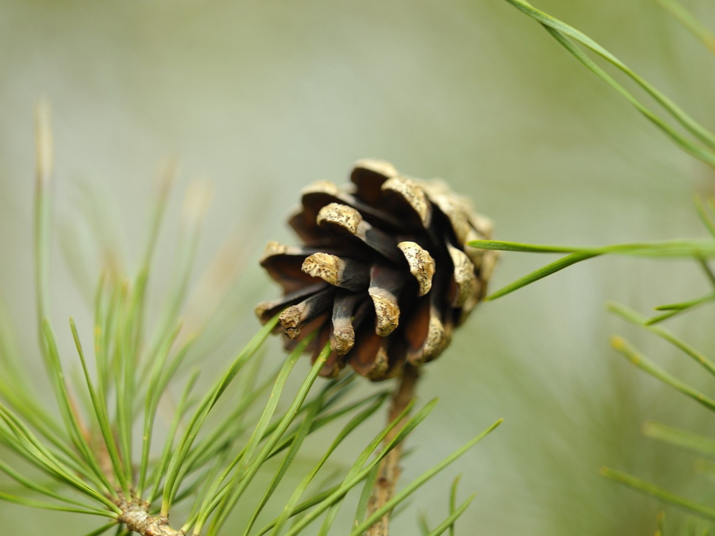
The Euclidean distance from the open pine cone located at (x=378, y=271) to the tan scale tip located at (x=419, y=264) measures 0.4 in.
The open pine cone located at (x=378, y=271) is at a depth of 5.1 in.
The camera is separated from the spot at (x=431, y=345) by 4.8 in.
The 3D distance between the spot at (x=412, y=312) and the spot at (x=376, y=245) comes to 0.5 in.
The tan scale tip located at (x=419, y=264) appears at a camera distance of 4.8 in.
